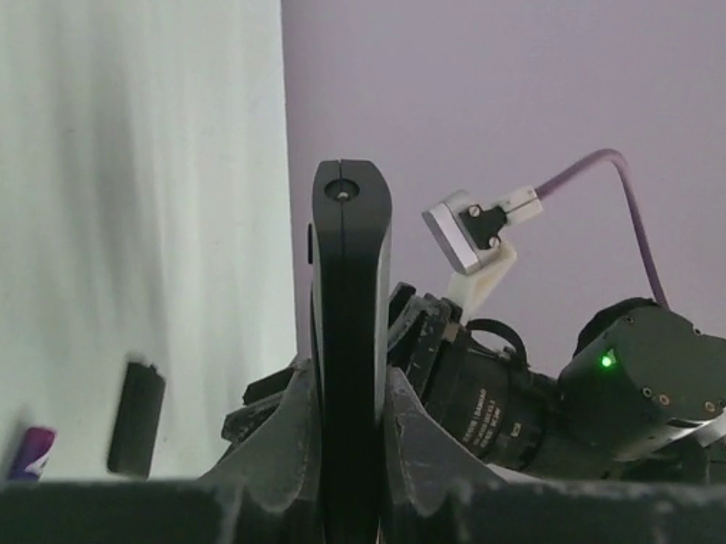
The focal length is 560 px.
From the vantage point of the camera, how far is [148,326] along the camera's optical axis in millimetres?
327

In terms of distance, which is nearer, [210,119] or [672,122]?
[210,119]

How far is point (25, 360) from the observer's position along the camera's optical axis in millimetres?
221

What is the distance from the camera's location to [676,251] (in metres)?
0.757

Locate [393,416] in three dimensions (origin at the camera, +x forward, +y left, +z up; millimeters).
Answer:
(113, -6, -30)

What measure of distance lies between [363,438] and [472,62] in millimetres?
720

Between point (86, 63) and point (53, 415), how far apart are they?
165 millimetres

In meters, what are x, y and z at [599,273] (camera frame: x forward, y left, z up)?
(0.769, -0.325, -0.002)

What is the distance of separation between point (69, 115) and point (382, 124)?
54.4cm

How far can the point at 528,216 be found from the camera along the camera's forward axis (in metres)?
0.286

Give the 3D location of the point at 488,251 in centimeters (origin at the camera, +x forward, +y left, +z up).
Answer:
(30.0, -6.7, 1.1)

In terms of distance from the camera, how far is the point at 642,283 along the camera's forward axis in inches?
30.17

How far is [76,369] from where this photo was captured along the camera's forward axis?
0.256 metres

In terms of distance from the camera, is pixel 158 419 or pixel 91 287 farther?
pixel 158 419

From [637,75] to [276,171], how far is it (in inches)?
19.00

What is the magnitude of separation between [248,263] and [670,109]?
58.3 cm

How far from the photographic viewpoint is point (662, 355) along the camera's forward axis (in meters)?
0.254

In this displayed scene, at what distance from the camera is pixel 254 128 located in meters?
0.560

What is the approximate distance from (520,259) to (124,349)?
0.590m

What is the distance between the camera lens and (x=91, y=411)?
26.5 cm

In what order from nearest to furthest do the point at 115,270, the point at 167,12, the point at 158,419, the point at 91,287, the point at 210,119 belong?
the point at 91,287, the point at 115,270, the point at 158,419, the point at 167,12, the point at 210,119

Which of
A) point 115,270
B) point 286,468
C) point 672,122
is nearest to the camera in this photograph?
point 286,468

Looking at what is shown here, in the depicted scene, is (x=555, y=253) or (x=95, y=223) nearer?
(x=95, y=223)
